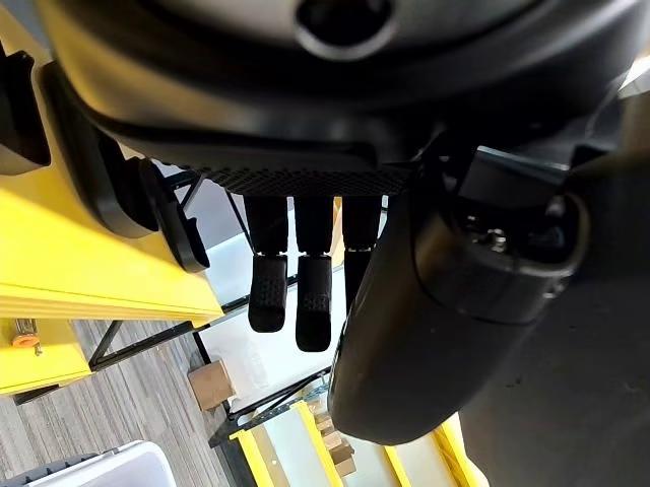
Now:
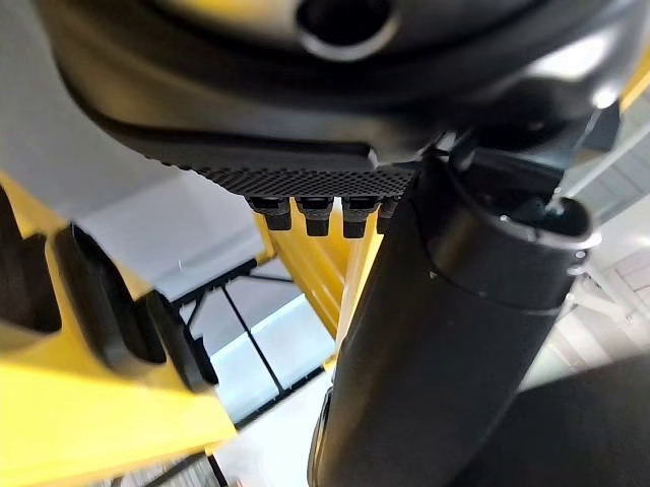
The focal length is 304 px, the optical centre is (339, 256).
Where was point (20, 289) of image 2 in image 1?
[8, 118]
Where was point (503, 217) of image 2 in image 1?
moved
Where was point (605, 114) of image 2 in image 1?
on the gripper
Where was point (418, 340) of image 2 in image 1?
on the gripper
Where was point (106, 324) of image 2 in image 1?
[97, 177]
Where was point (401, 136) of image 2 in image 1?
on the gripper
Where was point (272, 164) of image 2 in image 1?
on the gripper
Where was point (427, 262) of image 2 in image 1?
on the gripper
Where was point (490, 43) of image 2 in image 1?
on the gripper
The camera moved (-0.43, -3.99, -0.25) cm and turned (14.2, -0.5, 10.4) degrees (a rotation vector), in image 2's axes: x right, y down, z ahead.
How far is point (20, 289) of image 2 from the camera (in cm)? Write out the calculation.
Same point in image 1: (8, 118)
Lens distortion: too large to triangulate
Estimated depth: about 35.4 cm
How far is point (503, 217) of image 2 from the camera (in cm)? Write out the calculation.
Same point in image 1: it moved, so can't triangulate
Estimated depth: about 5.7 cm
